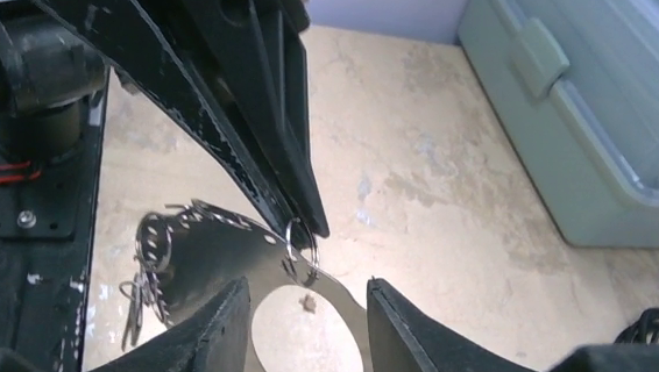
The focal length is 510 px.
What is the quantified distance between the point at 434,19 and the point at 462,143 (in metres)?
0.247

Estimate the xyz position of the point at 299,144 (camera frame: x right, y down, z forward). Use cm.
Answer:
(-1.1, -1.5, 18.2)

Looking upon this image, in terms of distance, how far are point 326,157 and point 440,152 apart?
152 millimetres

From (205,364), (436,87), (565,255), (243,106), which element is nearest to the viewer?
(205,364)

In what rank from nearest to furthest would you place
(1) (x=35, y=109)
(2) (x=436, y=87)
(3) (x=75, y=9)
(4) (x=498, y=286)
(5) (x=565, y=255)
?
(3) (x=75, y=9), (1) (x=35, y=109), (4) (x=498, y=286), (5) (x=565, y=255), (2) (x=436, y=87)

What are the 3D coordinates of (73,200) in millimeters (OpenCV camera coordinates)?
(-212, 12, 412)

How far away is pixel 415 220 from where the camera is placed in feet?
1.742

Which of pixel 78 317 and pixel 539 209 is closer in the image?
pixel 78 317

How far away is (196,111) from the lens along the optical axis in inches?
5.73

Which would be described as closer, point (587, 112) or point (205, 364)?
point (205, 364)

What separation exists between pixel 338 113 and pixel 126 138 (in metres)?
0.241

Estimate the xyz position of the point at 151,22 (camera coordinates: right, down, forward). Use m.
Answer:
(-0.047, -0.043, 0.131)

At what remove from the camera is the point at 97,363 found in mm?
350

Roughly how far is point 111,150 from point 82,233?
0.096 meters

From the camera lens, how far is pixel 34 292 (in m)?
0.363

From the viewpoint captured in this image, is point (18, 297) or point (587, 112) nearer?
point (18, 297)

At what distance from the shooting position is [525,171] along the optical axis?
0.638 metres

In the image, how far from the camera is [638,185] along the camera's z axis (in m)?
0.485

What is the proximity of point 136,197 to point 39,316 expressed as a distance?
12.8cm

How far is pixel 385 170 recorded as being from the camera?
56.3 centimetres

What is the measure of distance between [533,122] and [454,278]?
238mm

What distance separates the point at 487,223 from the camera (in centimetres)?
56.1

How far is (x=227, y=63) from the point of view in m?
0.139
